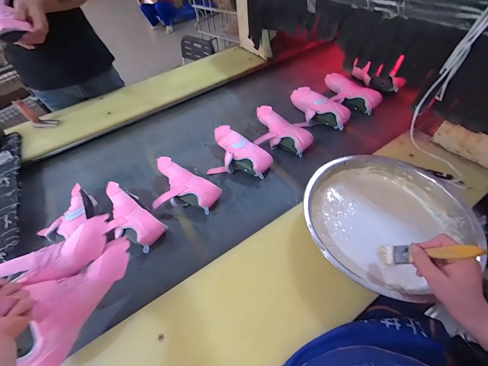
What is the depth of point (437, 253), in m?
0.360
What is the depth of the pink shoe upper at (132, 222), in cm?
63.6
